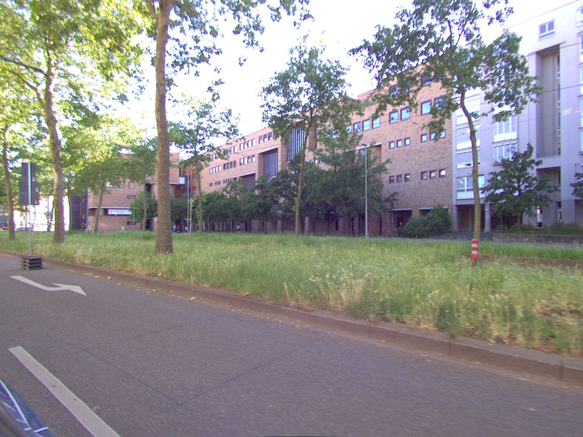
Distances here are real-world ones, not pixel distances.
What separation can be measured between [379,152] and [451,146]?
1142cm

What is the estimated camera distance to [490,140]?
36764mm

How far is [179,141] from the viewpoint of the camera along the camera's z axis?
473 inches

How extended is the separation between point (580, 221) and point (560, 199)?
2.57 metres

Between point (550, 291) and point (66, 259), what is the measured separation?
15.4m

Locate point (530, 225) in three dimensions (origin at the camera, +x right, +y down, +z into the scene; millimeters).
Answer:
(22503, 661, 33722)

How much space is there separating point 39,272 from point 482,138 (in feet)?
128

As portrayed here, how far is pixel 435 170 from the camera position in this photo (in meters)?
41.7

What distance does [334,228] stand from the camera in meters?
60.9

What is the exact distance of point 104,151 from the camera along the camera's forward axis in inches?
1854

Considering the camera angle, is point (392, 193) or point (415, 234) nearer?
point (415, 234)

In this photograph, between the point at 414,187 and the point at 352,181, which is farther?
the point at 414,187

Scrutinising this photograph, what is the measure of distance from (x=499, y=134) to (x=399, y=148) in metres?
14.0

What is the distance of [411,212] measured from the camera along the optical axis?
4433cm

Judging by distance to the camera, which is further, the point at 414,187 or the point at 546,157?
the point at 414,187

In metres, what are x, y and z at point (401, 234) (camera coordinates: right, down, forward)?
(13.08, 1.86, 42.78)

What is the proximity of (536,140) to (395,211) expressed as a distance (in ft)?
56.4

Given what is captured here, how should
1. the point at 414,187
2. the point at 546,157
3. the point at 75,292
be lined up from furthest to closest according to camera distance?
the point at 414,187
the point at 546,157
the point at 75,292

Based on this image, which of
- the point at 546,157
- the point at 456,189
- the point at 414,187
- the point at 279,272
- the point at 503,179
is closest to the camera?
the point at 279,272

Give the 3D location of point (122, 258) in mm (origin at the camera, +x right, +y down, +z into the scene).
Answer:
(-6221, 1420, 13557)

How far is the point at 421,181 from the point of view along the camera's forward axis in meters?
43.3

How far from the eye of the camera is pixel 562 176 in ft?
104

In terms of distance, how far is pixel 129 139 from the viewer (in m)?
37.9
